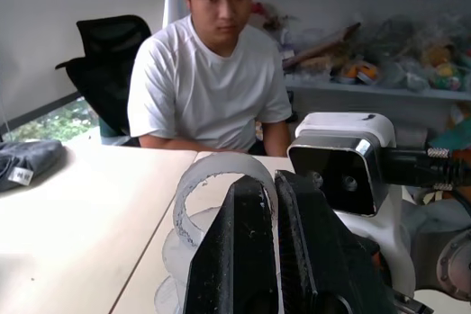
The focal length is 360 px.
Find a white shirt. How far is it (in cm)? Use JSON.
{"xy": [198, 95], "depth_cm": 97.5}
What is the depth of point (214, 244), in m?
0.073
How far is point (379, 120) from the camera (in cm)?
15.8
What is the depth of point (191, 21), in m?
0.953
